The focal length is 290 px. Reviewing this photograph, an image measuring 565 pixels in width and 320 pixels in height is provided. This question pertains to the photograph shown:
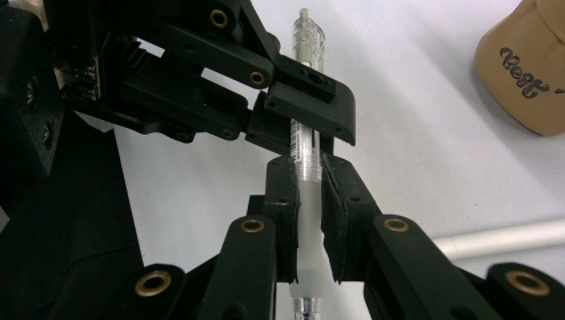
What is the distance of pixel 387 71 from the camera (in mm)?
211

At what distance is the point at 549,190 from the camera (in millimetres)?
166

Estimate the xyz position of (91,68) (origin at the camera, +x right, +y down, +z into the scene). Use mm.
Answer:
(-66, -31, 99)

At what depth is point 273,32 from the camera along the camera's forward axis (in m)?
0.24

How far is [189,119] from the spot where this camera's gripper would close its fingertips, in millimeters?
55

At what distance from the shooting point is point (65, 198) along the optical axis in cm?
24.1

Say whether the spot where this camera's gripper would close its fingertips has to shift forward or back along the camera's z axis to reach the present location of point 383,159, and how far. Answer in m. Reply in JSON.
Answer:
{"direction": "forward", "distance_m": 0.077}

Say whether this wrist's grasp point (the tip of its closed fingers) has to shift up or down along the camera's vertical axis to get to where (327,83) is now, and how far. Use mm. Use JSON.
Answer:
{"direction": "up", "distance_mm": 31}

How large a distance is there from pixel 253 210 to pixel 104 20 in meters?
0.07

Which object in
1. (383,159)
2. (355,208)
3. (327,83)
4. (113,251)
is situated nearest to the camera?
(355,208)

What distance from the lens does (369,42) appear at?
22.2 centimetres

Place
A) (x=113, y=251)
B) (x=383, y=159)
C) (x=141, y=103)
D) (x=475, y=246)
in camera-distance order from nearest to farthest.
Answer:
1. (x=141, y=103)
2. (x=475, y=246)
3. (x=383, y=159)
4. (x=113, y=251)

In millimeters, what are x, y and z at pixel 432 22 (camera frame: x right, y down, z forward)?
(114, -104, 218)

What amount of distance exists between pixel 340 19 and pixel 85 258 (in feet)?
0.89

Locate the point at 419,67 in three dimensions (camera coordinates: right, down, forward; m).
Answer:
(0.099, -0.066, 0.207)

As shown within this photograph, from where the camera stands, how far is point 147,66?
0.12 meters

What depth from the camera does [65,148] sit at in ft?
0.88

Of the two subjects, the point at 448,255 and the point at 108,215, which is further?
the point at 108,215

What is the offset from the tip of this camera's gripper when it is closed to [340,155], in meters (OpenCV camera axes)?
(0.030, -0.009, 0.083)

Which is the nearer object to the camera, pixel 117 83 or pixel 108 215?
pixel 117 83

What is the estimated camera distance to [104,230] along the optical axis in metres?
0.23

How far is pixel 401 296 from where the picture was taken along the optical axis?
0.05 m

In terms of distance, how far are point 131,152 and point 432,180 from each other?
0.22 metres

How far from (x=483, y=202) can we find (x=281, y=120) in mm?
132

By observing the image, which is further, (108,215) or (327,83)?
(108,215)

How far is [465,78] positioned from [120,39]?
0.683 ft

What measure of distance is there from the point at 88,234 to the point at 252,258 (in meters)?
0.23
